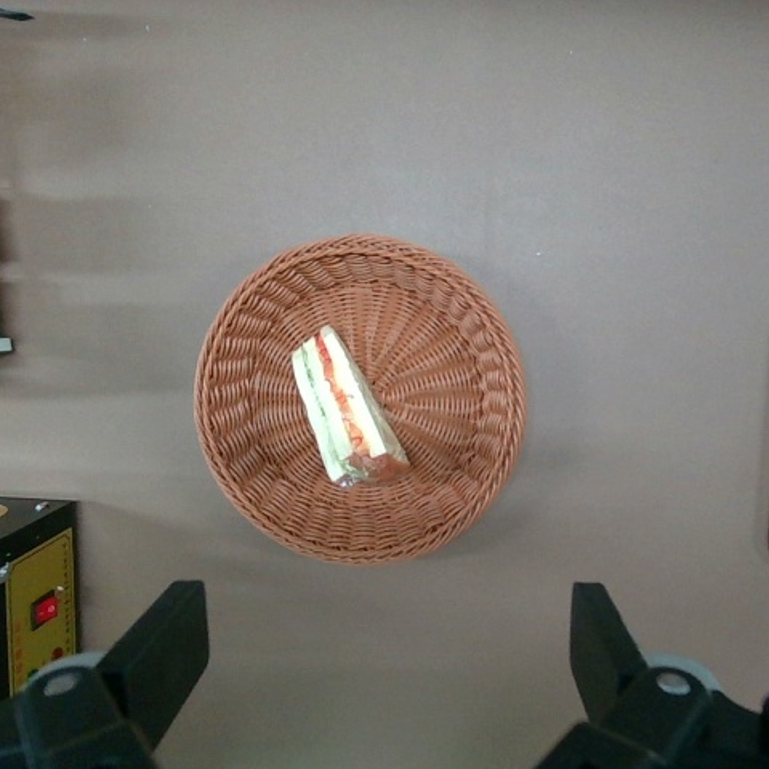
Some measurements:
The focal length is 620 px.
With an aperture of 50 centimetres, is the gripper wide enough for the reddish-brown wicker basket near column 452, row 321?
A: No
B: Yes
B
what's the camera-frame offset from the sandwich near column 345, row 407 to the reddish-brown wicker basket near column 452, row 321 (left/right, up/down, forward/back)?
A: 8.9 centimetres to the right / 7.9 centimetres up / 7.1 centimetres forward
B: 8.9 centimetres to the left / 7.9 centimetres up / 7.1 centimetres forward
C: 8.9 centimetres to the left / 7.9 centimetres down / 7.1 centimetres forward
D: 8.9 centimetres to the right / 7.9 centimetres down / 7.1 centimetres forward
A
